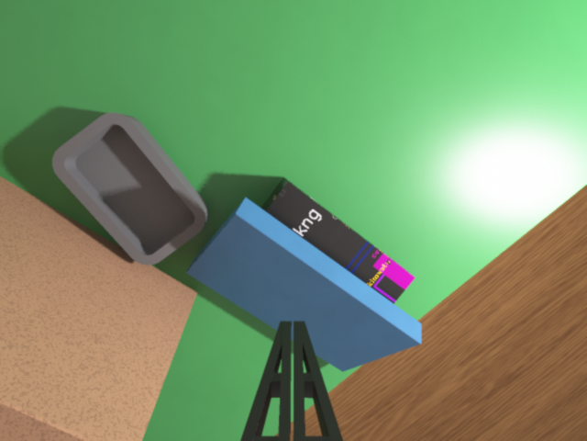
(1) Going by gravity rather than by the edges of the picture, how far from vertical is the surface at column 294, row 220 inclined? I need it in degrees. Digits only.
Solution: 90
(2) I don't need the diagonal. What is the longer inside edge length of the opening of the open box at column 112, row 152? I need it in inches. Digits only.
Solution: 3.5
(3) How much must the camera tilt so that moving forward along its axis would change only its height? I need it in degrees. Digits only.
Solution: 14
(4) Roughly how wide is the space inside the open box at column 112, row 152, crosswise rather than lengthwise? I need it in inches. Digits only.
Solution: 2.0
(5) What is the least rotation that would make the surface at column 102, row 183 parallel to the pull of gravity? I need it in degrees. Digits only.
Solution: 90
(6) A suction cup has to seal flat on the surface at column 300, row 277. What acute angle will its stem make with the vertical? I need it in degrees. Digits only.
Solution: 36
